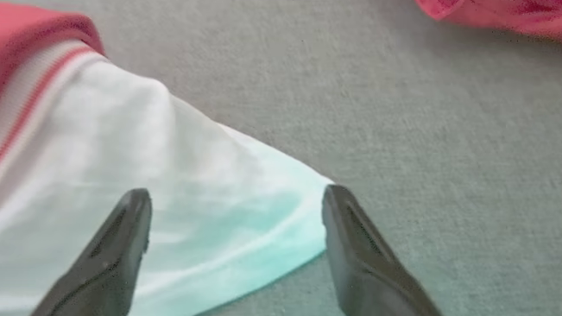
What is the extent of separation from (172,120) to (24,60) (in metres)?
0.05

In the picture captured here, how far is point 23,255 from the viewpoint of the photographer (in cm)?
11.8

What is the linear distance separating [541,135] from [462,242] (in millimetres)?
65

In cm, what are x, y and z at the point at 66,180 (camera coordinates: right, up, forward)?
(-6.7, -0.7, 12.7)

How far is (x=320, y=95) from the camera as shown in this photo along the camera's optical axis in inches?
7.63

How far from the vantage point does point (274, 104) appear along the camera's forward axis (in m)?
0.19

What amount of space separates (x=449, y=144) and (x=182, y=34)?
137 millimetres

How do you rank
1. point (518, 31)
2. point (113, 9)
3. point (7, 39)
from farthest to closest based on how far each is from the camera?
point (113, 9) → point (518, 31) → point (7, 39)

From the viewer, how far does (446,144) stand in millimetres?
181

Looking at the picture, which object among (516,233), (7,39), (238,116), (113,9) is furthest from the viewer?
(113,9)

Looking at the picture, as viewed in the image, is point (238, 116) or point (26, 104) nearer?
point (26, 104)

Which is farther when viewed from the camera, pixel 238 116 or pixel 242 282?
pixel 238 116

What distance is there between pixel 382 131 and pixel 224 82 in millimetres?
73

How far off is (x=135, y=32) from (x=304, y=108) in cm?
10.1

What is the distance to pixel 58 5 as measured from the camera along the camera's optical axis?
0.23 meters

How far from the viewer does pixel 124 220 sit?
9.2 centimetres

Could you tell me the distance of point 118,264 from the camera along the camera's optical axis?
8.1 centimetres

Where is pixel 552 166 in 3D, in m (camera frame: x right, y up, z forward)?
(0.106, -0.003, 0.178)

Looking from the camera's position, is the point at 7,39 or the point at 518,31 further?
the point at 518,31

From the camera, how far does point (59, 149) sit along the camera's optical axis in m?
0.13

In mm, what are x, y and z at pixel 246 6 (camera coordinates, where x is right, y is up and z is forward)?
(-19, 82, 232)

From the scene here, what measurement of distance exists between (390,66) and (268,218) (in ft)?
0.33

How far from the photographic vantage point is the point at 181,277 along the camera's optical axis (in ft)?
0.46
